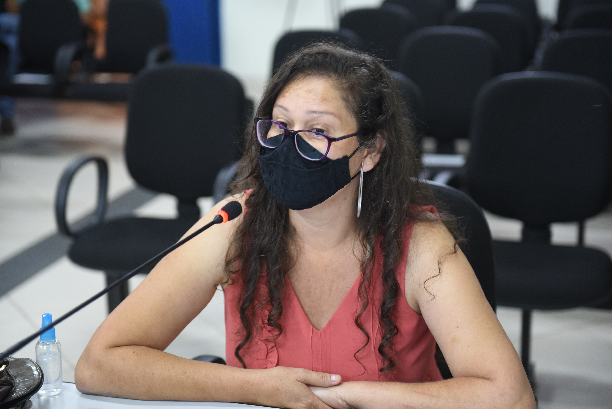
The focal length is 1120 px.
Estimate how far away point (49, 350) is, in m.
1.546
